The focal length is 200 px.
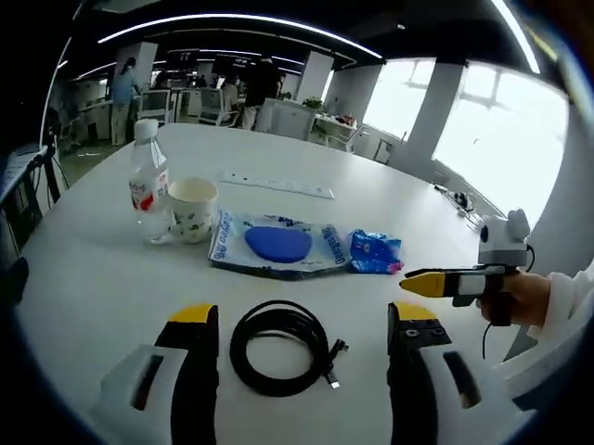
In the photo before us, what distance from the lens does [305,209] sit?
0.434 m

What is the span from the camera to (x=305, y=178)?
0.575 m

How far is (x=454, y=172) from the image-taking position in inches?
73.31

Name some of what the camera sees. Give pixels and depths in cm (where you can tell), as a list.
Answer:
- water bottle (148,182)
- mug (193,209): 22.5 cm
- blue packet (377,252): 35.8 cm
- white desk (83,279)
- coiled black cable (279,345)

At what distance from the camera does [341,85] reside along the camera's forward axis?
4.794 meters

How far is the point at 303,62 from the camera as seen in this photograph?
446.2cm

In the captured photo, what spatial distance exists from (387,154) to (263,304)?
325.0 centimetres

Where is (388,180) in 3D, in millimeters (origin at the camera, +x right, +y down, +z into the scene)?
(408, -194, 861)

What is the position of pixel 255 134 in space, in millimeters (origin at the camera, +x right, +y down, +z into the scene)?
(-227, -414, 861)

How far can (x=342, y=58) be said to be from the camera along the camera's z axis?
4191 mm

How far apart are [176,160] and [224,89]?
8.399 ft

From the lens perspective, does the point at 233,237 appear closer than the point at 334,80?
Yes

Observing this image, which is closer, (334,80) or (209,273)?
(209,273)

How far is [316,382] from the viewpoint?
158 millimetres

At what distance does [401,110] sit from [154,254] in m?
3.877

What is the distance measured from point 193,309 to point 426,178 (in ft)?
9.391

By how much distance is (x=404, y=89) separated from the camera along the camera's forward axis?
2.688 m

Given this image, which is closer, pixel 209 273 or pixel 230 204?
pixel 209 273
